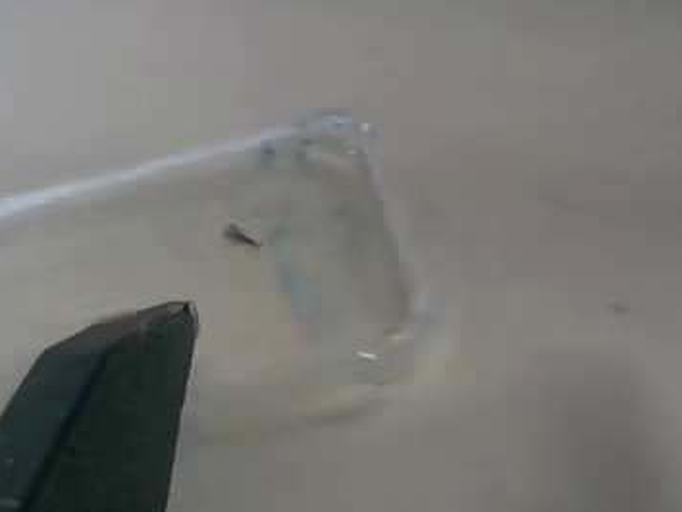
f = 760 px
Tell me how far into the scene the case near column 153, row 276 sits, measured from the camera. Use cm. 15.2 cm
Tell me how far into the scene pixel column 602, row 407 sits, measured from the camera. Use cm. 11.7 cm
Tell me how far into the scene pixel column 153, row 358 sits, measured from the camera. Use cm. 8.7 cm
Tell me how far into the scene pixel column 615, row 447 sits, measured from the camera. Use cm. 11.1 cm
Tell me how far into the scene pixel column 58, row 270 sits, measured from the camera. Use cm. 15.6 cm
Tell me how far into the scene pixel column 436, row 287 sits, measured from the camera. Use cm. 14.1 cm
